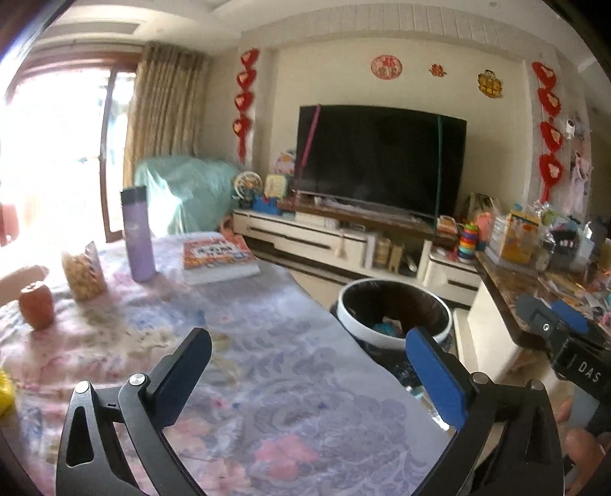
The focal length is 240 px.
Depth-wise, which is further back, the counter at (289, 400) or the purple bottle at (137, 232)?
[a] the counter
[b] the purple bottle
b
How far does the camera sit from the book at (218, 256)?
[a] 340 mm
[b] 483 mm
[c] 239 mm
b
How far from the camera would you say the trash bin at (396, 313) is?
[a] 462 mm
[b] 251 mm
a
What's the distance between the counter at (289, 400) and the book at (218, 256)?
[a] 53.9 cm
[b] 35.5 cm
b
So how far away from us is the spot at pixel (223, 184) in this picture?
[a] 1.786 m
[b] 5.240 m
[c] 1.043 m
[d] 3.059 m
a
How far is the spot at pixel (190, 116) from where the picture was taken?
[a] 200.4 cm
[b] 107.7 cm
a
